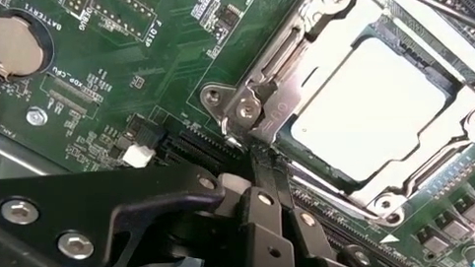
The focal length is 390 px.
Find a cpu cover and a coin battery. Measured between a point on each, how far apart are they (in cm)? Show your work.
Cpu cover: pixel (470, 128), depth ≈ 14.0 cm
Coin battery: pixel (17, 42), depth ≈ 13.0 cm
Gap across the image ≈ 16.1 cm
Depth gap = 14.0 − 13.0 = 1.0 cm
Straight-line distance = √(gap across the image² + depth gap²) = √(16.1² + 1.0²) = 16.1 cm
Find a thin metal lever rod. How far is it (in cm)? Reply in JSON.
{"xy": [468, 20], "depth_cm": 12.4}
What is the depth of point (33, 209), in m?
0.073
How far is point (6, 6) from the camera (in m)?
0.129
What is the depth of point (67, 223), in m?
0.074
